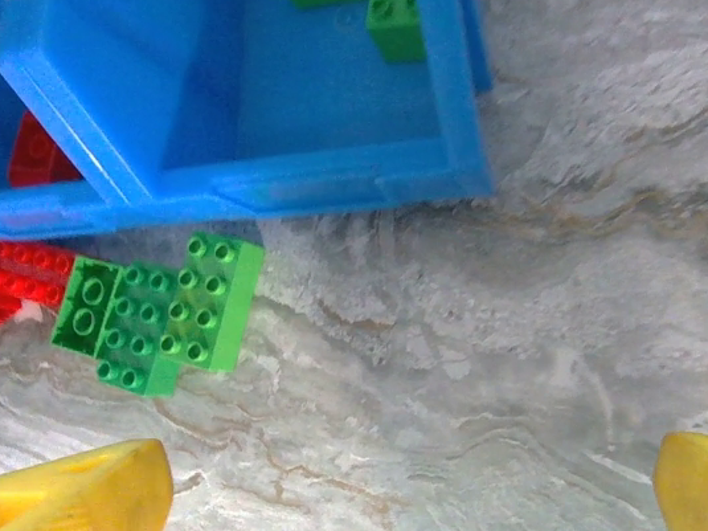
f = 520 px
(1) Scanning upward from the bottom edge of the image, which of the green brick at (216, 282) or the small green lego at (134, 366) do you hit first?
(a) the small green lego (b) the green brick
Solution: a
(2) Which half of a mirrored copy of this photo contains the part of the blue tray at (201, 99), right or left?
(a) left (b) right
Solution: b
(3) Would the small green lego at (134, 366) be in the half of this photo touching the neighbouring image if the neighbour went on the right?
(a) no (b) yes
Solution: a
